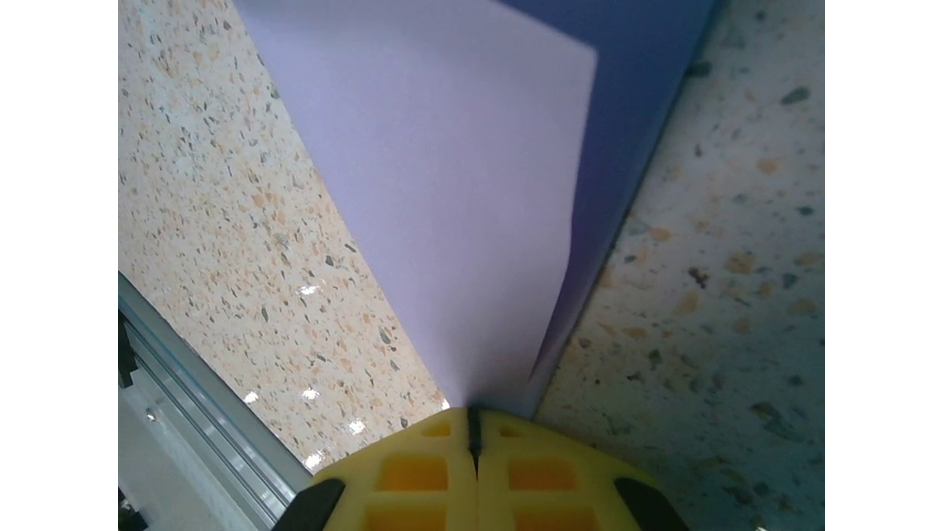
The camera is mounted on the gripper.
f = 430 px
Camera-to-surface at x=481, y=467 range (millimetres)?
Around 66 millimetres
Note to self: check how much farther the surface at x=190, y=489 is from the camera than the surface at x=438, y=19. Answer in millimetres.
Around 245 millimetres
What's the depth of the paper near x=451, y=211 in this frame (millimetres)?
Around 75 millimetres
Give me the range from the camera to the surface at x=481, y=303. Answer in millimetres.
Around 78 millimetres
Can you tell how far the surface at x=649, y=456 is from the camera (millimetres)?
Around 70 millimetres
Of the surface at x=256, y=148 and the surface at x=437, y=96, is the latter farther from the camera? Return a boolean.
False
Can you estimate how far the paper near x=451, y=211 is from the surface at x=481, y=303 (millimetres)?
Around 17 millimetres
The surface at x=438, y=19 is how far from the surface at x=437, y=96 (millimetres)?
Around 11 millimetres
